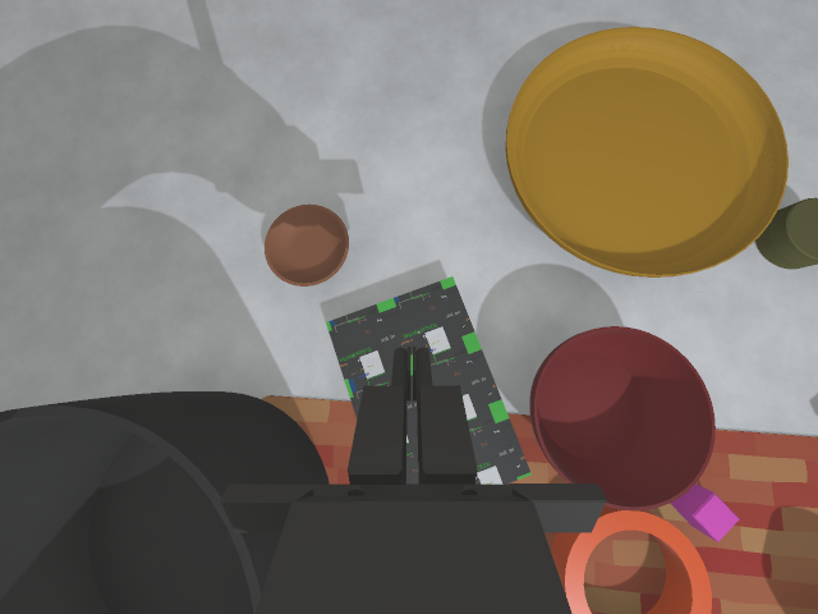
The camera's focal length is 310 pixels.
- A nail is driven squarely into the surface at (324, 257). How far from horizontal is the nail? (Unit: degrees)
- 89 degrees.
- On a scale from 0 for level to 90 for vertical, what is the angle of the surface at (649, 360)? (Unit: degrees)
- 66 degrees.
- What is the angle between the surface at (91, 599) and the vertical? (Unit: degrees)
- 8 degrees.
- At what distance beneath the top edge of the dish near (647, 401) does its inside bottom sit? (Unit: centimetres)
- 4.2 centimeters.
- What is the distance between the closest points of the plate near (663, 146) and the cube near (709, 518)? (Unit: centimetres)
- 16.5 centimeters.
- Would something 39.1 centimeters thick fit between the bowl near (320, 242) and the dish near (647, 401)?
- No.
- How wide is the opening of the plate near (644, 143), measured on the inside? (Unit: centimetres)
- 23.7 centimeters.
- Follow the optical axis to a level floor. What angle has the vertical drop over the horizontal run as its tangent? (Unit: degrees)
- 81 degrees.
